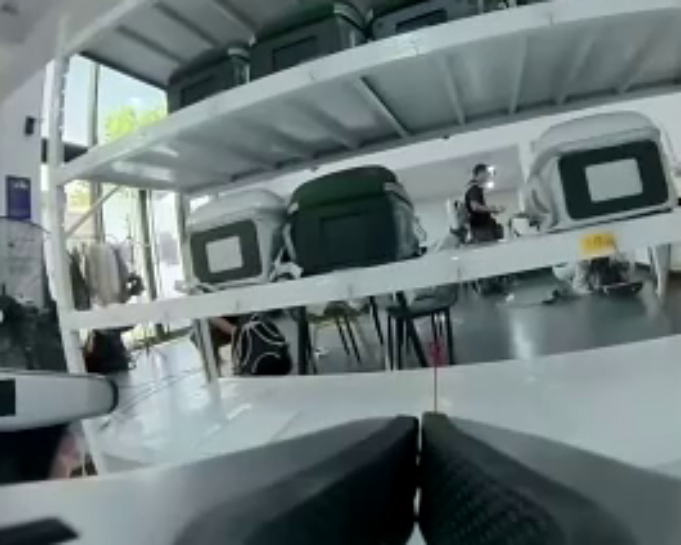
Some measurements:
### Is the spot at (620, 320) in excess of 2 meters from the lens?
yes

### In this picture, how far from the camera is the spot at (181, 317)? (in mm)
About 896 millimeters.

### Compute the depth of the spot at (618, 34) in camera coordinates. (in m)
The spot at (618, 34) sits about 0.598 meters away.

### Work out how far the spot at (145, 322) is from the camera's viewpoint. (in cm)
It's 94.8 centimeters away.

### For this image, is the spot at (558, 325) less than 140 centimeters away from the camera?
no

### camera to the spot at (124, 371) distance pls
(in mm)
I'd say 4175 millimeters.

